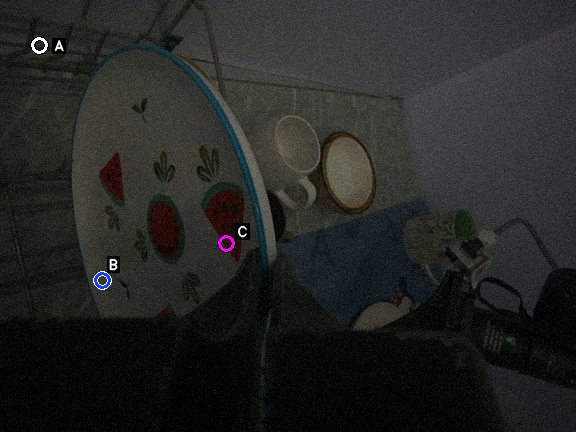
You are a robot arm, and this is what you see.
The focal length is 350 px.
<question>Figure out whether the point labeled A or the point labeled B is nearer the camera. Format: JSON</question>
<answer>{"value": "point labeled B"}</answer>
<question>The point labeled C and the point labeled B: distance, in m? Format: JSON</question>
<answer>{"value_m": 0.129}</answer>
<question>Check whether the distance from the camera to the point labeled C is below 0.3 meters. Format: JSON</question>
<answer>{"value": true}</answer>
